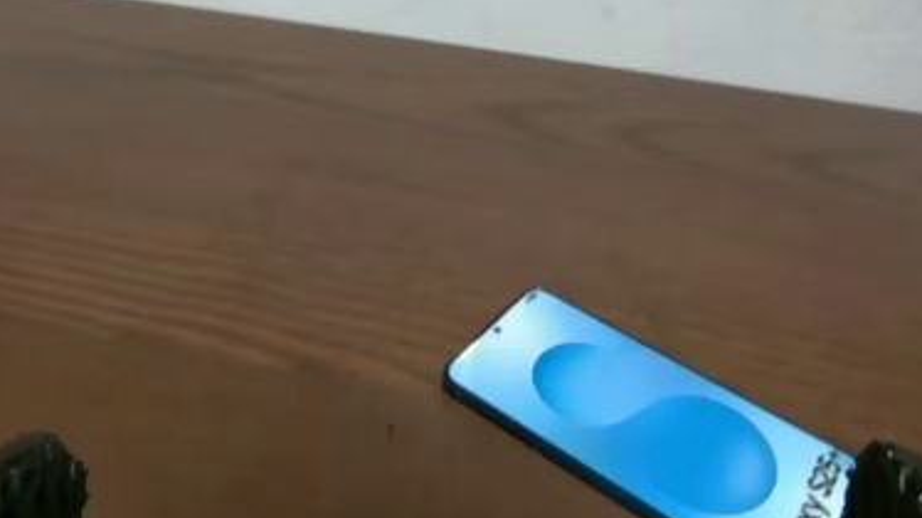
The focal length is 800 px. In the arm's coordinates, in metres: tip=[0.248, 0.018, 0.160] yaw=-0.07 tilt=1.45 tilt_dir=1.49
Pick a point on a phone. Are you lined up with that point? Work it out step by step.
Phone: at (674, 445)
Going straight down, the gripper lands: below the image
Offset right in the image ~ 0.097 m
Offset up in the image ~ 0.145 m
Image right, in the arm's axes = (cos(yaw), sin(yaw)) = (cos(-0.07), sin(-0.07)) = (0.998, -0.070)
Image up, in the arm's axes = (-sin(yaw), cos(yaw)) = (0.070, 0.998)
Move = offset right * image right + offset up * image up = 0.097 * (0.998, -0.070) + 0.145 * (0.070, 0.998) = (0.107, 0.138) m
Target = tip + move = (0.248, 0.018) + (0.107, 0.138) = (0.355, 0.156) m
Length of the move = sqrt(0.107**2 + 0.138**2) = 0.175 m
Lined up (within 0.02 m)? 0.175 >= 0.02, so no
